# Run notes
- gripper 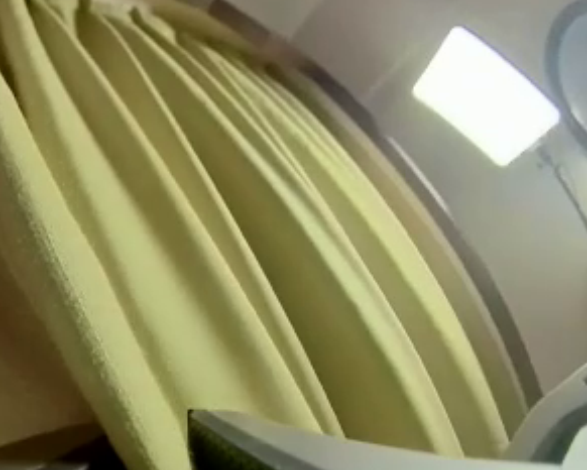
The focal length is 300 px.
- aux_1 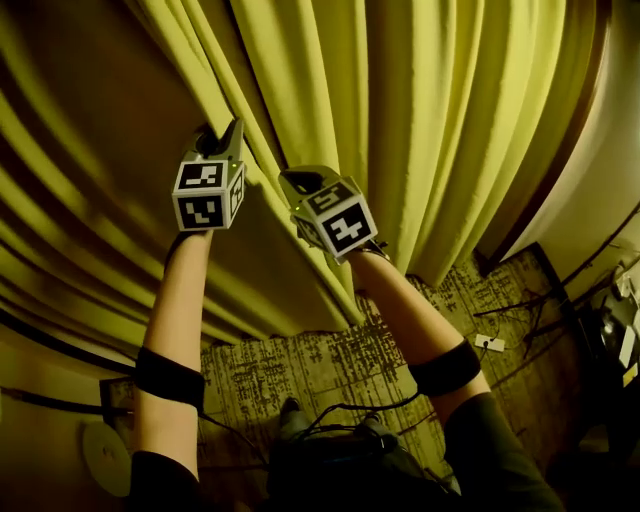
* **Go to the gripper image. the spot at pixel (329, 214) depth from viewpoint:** 61 centimetres
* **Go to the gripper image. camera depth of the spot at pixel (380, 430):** 42 centimetres
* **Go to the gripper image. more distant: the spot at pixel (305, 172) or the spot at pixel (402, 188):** the spot at pixel (402, 188)
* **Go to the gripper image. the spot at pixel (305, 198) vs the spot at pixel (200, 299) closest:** the spot at pixel (200, 299)
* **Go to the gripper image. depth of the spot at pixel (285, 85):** 119 centimetres
